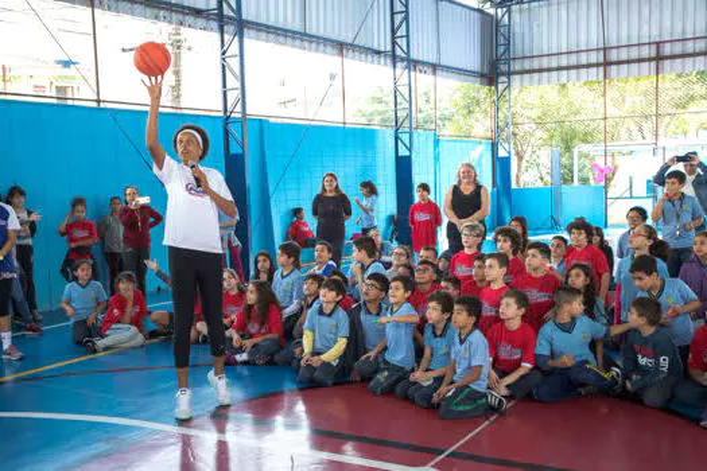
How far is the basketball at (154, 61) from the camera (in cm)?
401.2
